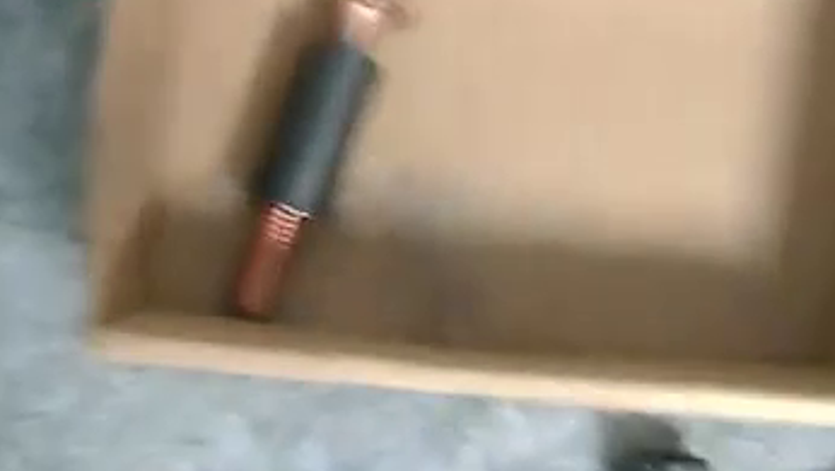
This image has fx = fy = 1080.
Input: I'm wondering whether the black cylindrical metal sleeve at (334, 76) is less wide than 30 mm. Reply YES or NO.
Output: YES.
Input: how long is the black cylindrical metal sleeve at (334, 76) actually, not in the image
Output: 33 mm.
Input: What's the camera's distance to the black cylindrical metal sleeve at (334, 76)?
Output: 212 mm.
